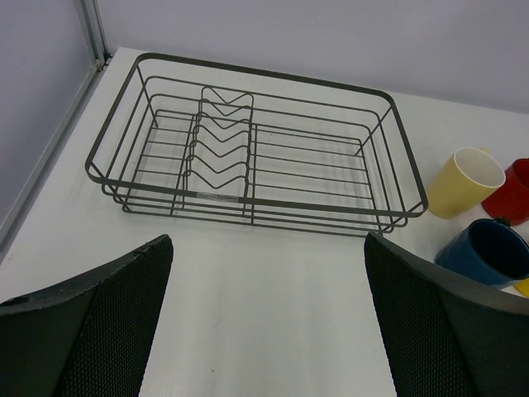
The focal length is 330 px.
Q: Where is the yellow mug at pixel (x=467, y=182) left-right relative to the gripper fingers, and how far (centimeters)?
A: 29.0 cm to the right
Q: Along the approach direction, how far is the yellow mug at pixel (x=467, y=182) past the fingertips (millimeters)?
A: roughly 235 mm
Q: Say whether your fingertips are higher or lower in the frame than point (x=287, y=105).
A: lower
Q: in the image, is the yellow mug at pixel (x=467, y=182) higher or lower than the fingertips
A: higher
